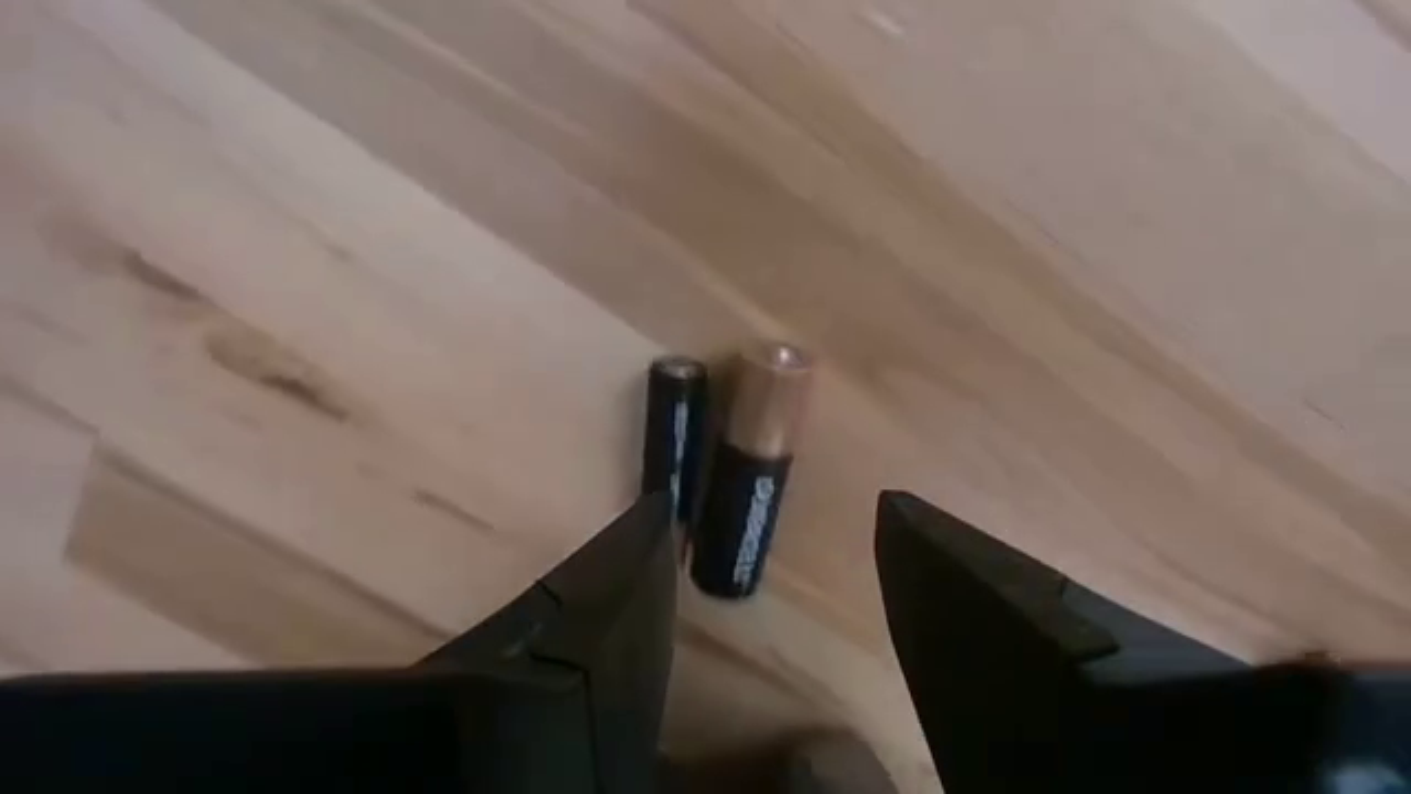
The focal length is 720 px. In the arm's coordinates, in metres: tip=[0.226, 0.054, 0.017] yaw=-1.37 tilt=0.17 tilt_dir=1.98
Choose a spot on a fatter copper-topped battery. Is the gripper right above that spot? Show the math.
Fatter copper-topped battery: pixel (750, 477)
Spot straight below the gripper: (789, 458)
Gap right in the image ≈ -0.006 m
Gap up in the image ≈ -0.005 m
Image right, in the arm's axes = (cos(yaw), sin(yaw)) = (cos(-1.37), sin(-1.37)) = (0.199, -0.980)
Image up, in the arm's axes = (-sin(yaw), cos(yaw)) = (0.980, 0.199)
Move = gap right × image right + gap up × image up = -0.006 × (0.199, -0.980) + (-0.005) × (0.980, 0.199) = (-0.006, 0.005) m
New position = tip + move = (0.226, 0.054) + (-0.006, 0.005) = (0.220, 0.059) m
Length of the move = √((-0.006)² + 0.005²) = 0.008 m
Lined up (within 0.02 m)? 0.008 < 0.02, so yes
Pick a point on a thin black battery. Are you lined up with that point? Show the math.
Thin black battery: pixel (675, 431)
Spot straight below the gripper: (789, 458)
Gap right in the image ≈ -0.021 m
Gap up in the image ≈ 0.002 m
Image right, in the arm's axes = (cos(yaw), sin(yaw)) = (cos(-1.37), sin(-1.37)) = (0.199, -0.980)
Image up, in the arm's axes = (-sin(yaw), cos(yaw)) = (0.980, 0.199)
Move = gap right × image right + gap up × image up = -0.021 × (0.199, -0.980) + 0.002 × (0.980, 0.199) = (-0.002, 0.021) m
New position = tip + move = (0.226, 0.054) + (-0.002, 0.021) = (0.224, 0.075) m
Length of the move = √((-0.002)² + 0.021²) = 0.021 m
Lined up (within 0.02 m)? 0.021 ≥ 0.02, so no
